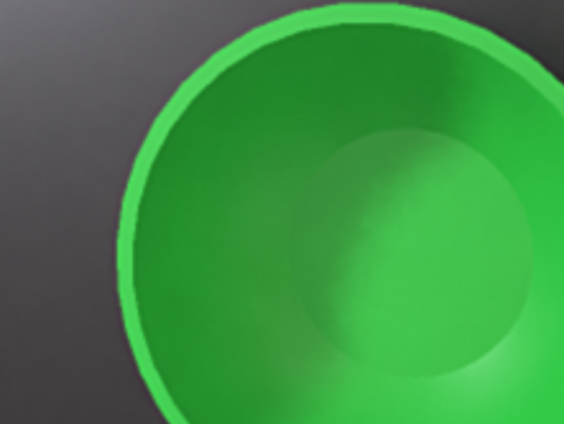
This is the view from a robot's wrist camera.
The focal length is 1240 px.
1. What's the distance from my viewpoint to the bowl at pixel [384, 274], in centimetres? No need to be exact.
23
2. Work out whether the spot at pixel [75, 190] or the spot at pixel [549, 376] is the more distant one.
spot at pixel [75, 190]
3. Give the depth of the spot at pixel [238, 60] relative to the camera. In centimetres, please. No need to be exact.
21
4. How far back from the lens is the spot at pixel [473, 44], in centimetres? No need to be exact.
19
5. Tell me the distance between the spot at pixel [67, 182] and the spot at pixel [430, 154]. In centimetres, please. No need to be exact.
8
